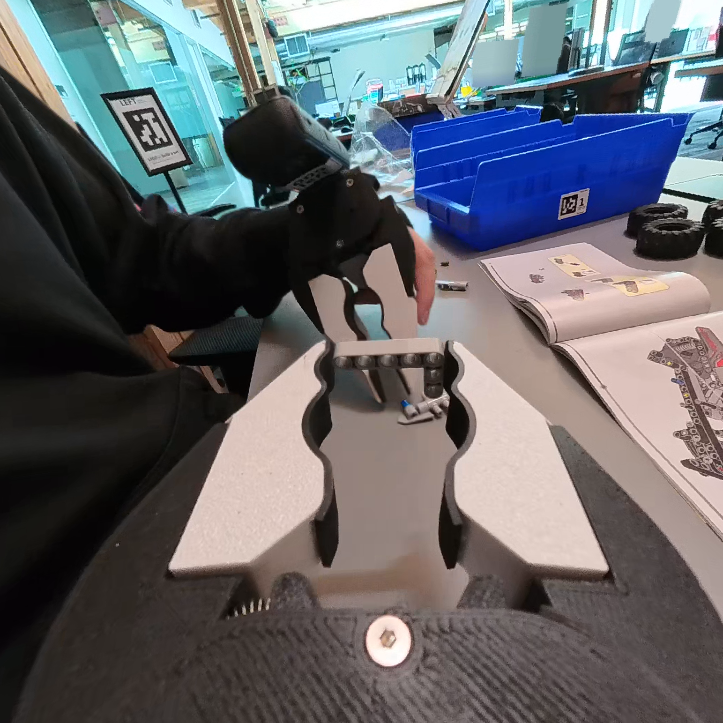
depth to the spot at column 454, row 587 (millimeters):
160
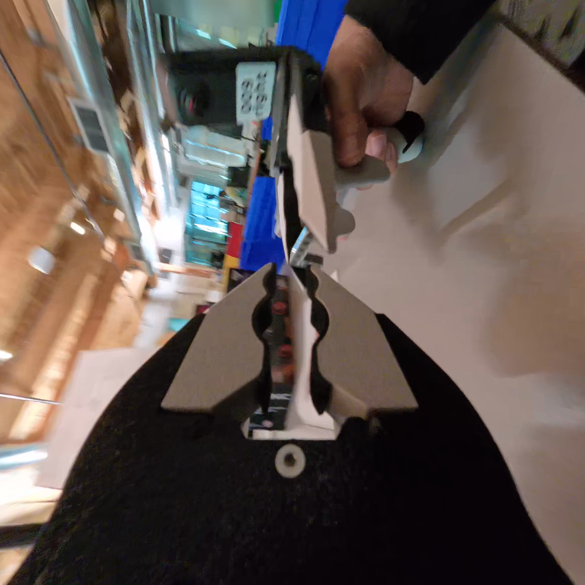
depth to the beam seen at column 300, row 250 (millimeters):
148
